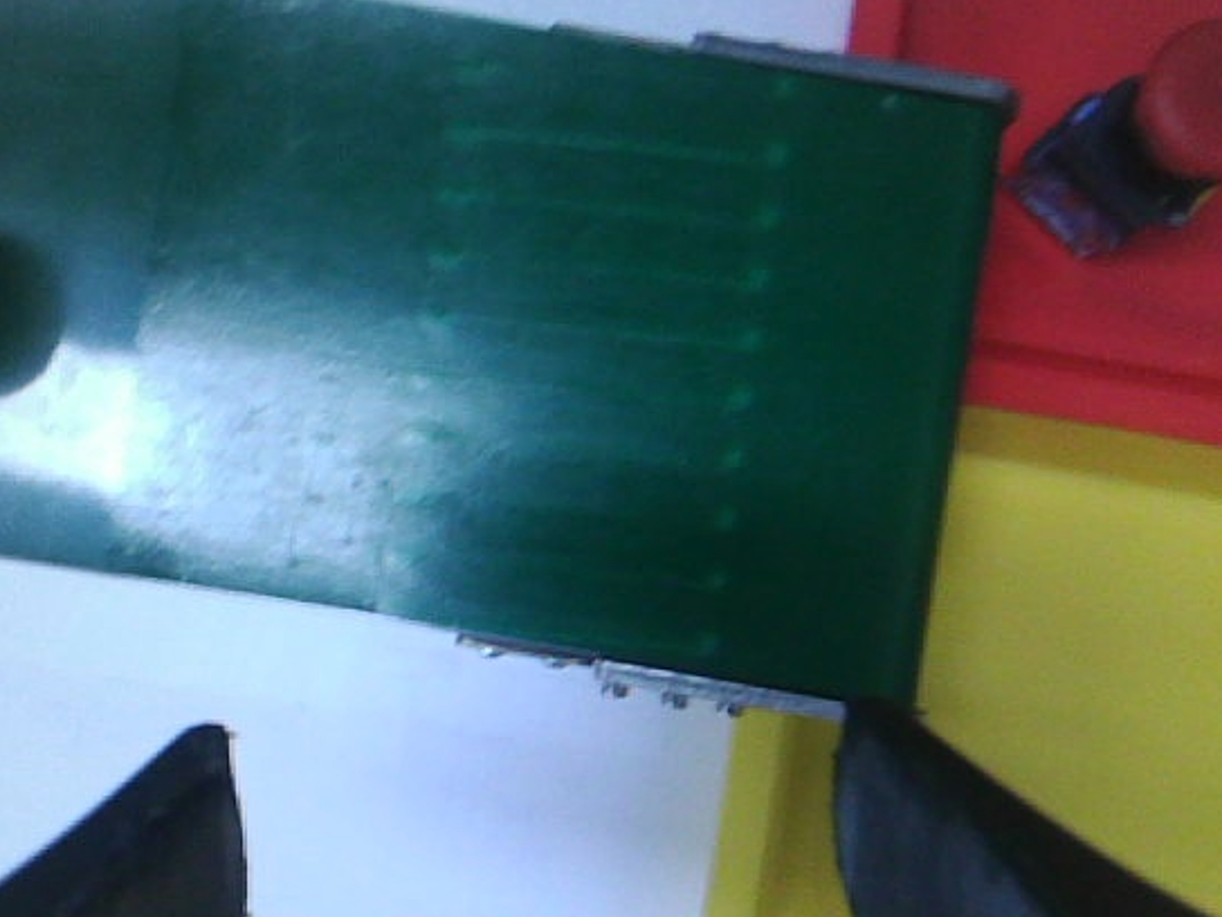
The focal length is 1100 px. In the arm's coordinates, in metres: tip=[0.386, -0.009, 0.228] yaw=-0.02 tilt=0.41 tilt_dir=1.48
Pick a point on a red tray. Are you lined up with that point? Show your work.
Red tray: pixel (1131, 340)
Where the gripper would land: (533, 663)
Error right in the image ≈ 0.178 m
Error up in the image ≈ 0.084 m
Image right, in the arm's axes = (cos(yaw), sin(yaw)) = (cos(-0.02), sin(-0.02)) = (1.000, -0.020)
Image up, in the arm's axes = (-sin(yaw), cos(yaw)) = (0.020, 1.000)
Move = error right * image right + error up * image up = 0.178 * (1.000, -0.020) + 0.084 * (0.020, 1.000) = (0.180, 0.080) m
New position = tip + move = (0.386, -0.009) + (0.180, 0.080) = (0.566, 0.071) m
Length of the move = sqrt(0.180^2 + 0.080^2) = 0.197 m
Lined up (within 0.02 m)? 0.197 >= 0.02, so no
